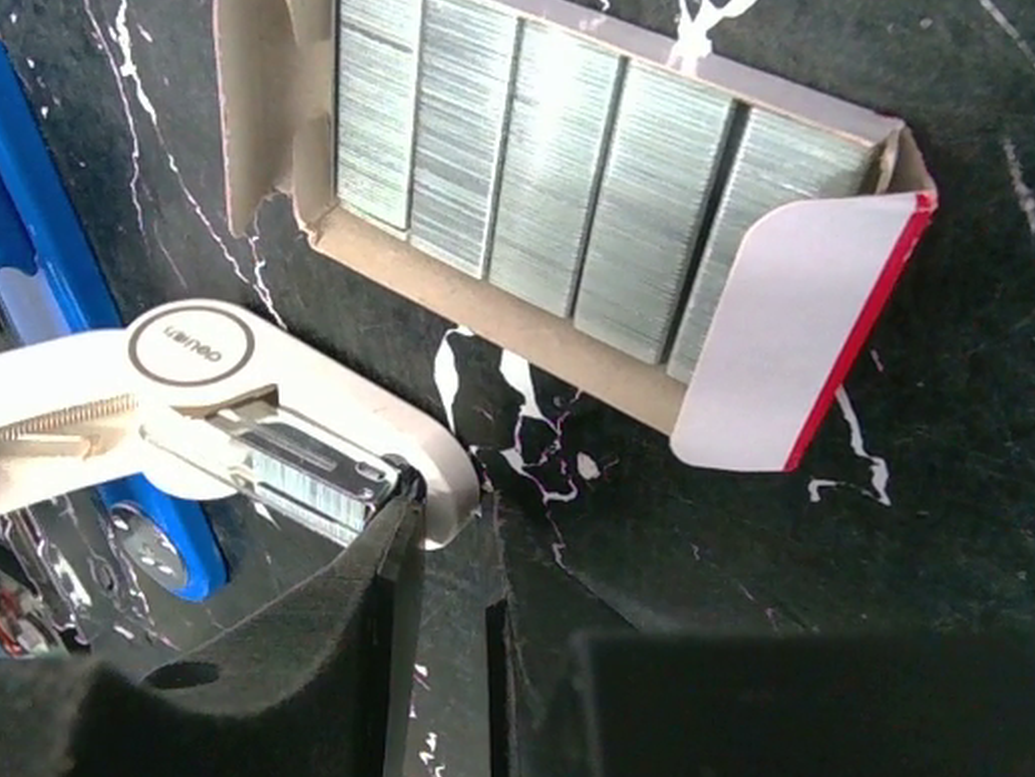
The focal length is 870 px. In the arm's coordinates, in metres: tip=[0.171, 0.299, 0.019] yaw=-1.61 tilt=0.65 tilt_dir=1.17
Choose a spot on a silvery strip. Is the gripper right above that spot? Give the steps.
Silvery strip: pixel (313, 472)
Spot straight below the gripper: (447, 515)
Error right in the picture ≈ -0.018 m
Error up in the picture ≈ 0.009 m
Picture right, in the arm's axes = (cos(yaw), sin(yaw)) = (cos(-1.61), sin(-1.61)) = (-0.039, -0.999)
Picture up, in the arm's axes = (-sin(yaw), cos(yaw)) = (0.999, -0.039)
Move = error right × picture right + error up × picture up = -0.018 × (-0.039, -0.999) + 0.009 × (0.999, -0.039) = (0.010, 0.018) m
Goal = tip + move = (0.171, 0.299) + (0.010, 0.018) = (0.181, 0.317) m
Distance to move = √(0.010² + 0.018²) = 0.021 m
Lined up (within 0.02 m)? 0.021 ≥ 0.02, so no
